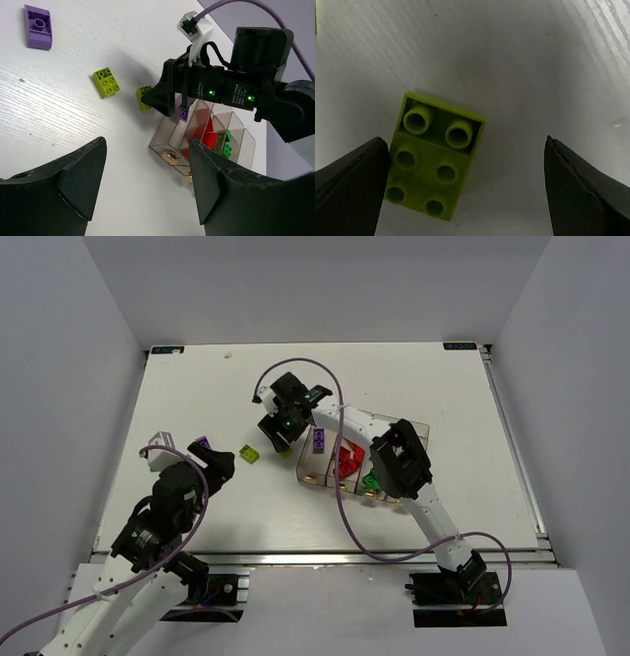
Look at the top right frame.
Which way is the small yellow-green studded plastic brick at (x=435, y=157) from the gripper, left or right?
Left
